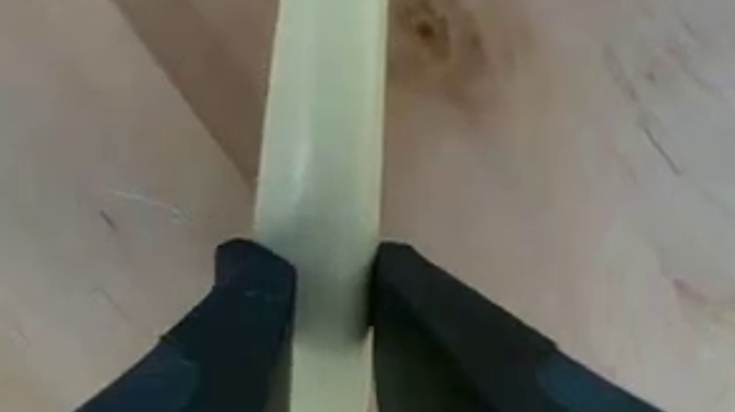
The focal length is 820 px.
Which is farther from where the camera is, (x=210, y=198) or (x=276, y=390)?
(x=210, y=198)

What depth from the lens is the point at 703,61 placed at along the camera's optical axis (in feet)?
0.42

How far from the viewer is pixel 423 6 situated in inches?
4.52

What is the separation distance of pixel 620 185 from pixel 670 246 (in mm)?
17

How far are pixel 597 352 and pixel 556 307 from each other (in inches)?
0.56

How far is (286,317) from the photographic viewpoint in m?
0.08

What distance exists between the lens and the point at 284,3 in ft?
0.33

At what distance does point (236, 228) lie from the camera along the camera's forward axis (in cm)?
12.8

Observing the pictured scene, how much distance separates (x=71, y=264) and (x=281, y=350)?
0.06 m

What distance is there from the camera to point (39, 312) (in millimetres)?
129

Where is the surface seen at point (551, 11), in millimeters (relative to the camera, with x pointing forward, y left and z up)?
(119, -26, 28)

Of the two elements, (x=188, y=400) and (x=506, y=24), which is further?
(x=506, y=24)

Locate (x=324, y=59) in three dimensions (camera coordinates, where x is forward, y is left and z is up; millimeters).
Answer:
(100, 5, 18)

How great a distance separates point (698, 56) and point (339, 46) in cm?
6.0

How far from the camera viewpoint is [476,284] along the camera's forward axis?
143mm

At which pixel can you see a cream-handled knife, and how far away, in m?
(319, 160), 0.103 m

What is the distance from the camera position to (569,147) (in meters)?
0.13

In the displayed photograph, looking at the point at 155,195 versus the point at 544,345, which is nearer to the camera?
the point at 544,345
